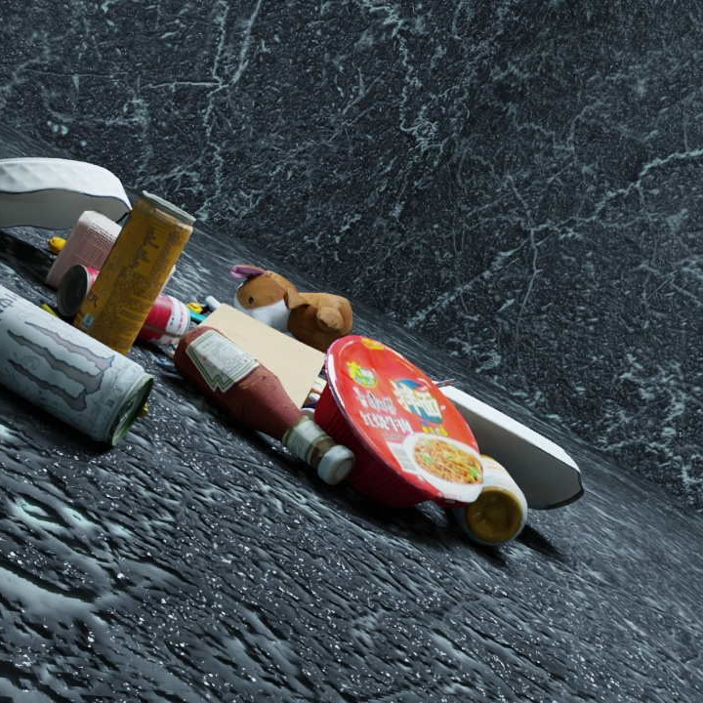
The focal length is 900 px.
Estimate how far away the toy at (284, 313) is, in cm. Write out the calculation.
Edges: (230, 273), (353, 318)
Real span ≈ 19.9 cm
Apparent span = √((353 - 230)² + (318 - 273)²) = 131 px
Depth = focal length × real span / apparent span = 900 × 19.9 / 131 = 136.7 cm
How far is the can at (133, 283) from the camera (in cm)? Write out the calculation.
Edges: (171, 203), (99, 340)
Real span ≈ 14.2 cm
Apparent span = √((171 - 99)² + (340 - 203)²) = 155 px
Depth = focal length × real span / apparent span = 900 × 14.2 / 155 = 82.5 cm
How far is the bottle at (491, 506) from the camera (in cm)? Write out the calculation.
Edges: (505, 468), (469, 537)
Real span ≈ 8.1 cm
Apparent span = √((505 - 469)² + (537 - 468)²) = 78 px
Depth = focal length × real span / apparent span = 900 × 8.1 / 78 = 93.5 cm
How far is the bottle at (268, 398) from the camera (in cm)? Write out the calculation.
Edges: (184, 336), (348, 476)
Real span ≈ 19.7 cm
Apparent span = √((348 - 184)² + (476 - 336)²) = 216 px
Depth = focal length × real span / apparent span = 900 × 19.7 / 216 = 82.1 cm
